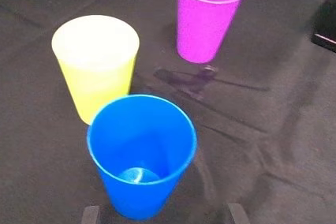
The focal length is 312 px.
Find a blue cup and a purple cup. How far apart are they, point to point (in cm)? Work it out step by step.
Blue cup: at (141, 154), depth ≈ 24.5 cm
Purple cup: at (207, 13), depth ≈ 28.6 cm
Difference in the image plane ≈ 13.9 cm
Depth difference = 28.6 - 24.5 = 4.1 cm
Total distance = √(difference in the image plane² + depth difference²) = √(13.9² + 4.1²) = 14.5 cm
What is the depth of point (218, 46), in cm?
36.5
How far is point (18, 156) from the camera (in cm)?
26.2
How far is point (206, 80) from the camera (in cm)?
33.0
